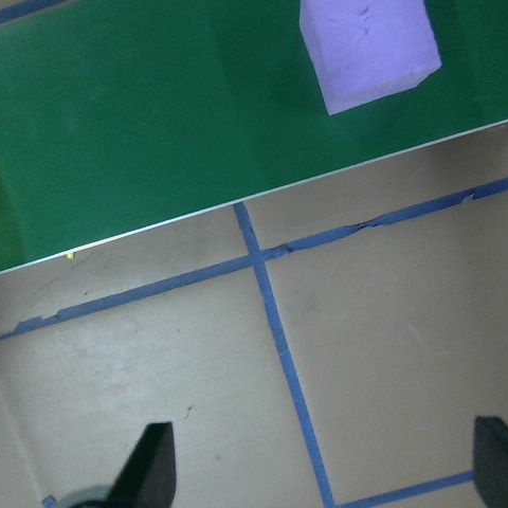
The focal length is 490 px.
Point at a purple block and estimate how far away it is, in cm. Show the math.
Position in the image: (370, 48)
Edges: (311, 59), (428, 20)
Apparent span = sqrt((428 - 311)^2 + (59 - 20)^2) = 123 px
Actual span: about 7.2 cm
Depth = focal length * actual span / apparent span = 490 * 7.2 / 123 = 28.7 cm
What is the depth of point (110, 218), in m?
0.337
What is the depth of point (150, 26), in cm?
31.8
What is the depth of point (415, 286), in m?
0.416
